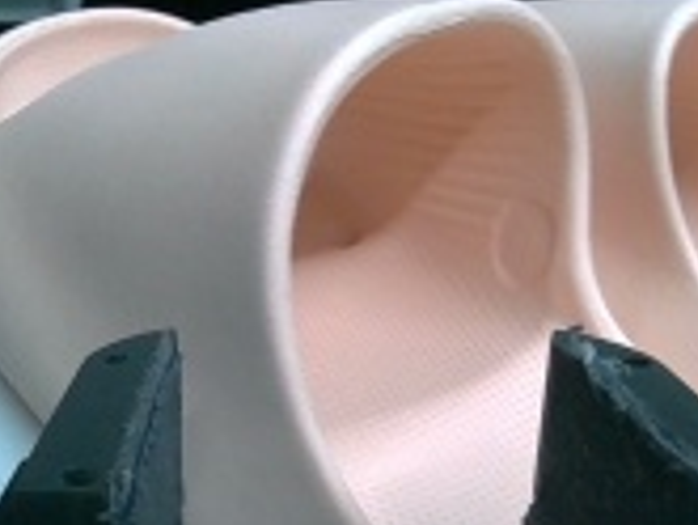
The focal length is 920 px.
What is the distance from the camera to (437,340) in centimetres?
17.9

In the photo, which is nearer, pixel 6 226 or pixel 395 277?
pixel 6 226

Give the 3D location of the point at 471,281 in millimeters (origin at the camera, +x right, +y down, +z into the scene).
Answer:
(25, 4, 189)

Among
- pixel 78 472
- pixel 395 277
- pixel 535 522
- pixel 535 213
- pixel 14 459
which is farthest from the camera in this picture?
pixel 395 277

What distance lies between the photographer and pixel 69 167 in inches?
6.12

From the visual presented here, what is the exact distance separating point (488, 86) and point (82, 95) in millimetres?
76

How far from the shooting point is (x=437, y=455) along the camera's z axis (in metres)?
0.141

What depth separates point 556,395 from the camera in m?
0.097

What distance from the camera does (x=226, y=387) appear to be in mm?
125

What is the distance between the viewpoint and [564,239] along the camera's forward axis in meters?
0.175

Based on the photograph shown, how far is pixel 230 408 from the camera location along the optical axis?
0.125 m

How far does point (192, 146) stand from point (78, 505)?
78 millimetres

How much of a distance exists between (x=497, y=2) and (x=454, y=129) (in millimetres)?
39

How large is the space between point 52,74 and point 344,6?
0.090 metres

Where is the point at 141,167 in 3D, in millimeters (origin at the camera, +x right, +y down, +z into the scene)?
(-32, -15, 143)

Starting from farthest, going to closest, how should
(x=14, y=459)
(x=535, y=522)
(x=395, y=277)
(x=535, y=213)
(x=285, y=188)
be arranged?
1. (x=395, y=277)
2. (x=535, y=213)
3. (x=14, y=459)
4. (x=285, y=188)
5. (x=535, y=522)

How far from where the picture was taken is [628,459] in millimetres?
82

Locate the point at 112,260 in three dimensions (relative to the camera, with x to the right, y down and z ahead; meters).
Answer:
(-0.037, 0.000, 0.143)

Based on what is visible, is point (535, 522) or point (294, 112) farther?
point (294, 112)

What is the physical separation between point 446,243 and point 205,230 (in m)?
0.079

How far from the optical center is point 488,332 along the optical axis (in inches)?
7.06

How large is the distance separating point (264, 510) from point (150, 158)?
0.057 m

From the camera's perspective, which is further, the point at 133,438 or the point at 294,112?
the point at 294,112
